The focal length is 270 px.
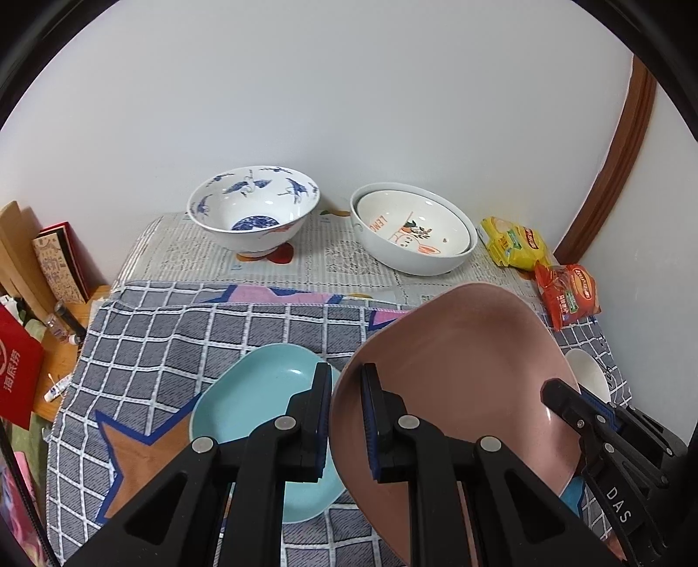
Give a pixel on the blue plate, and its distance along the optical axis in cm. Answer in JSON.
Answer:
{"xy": [253, 401], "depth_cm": 22.6}

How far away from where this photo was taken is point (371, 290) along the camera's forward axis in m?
0.350

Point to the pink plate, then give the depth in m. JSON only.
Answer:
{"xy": [463, 375], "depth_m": 0.137}

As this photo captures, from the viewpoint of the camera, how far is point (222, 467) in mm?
62

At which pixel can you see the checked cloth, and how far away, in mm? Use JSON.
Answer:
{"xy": [183, 332], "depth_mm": 254}

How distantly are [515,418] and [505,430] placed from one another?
0.011m

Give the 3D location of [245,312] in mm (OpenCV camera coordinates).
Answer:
(-109, 10, 284)

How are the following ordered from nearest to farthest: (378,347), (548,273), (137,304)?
(378,347)
(137,304)
(548,273)

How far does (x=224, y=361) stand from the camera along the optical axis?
0.253 meters

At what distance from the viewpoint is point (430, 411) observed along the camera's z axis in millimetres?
126

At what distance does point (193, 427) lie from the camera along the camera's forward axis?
0.614ft

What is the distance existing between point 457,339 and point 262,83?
1.363 ft

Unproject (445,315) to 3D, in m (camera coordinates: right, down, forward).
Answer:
(0.054, 0.006, 0.137)

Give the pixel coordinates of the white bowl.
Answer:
[587, 375]

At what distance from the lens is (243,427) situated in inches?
8.32

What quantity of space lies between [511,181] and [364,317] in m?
0.440

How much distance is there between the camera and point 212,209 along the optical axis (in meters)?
0.348

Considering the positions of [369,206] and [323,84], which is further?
[369,206]

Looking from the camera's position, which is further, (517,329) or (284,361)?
(284,361)

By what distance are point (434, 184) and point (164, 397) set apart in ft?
1.702

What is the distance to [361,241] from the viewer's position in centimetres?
35.6
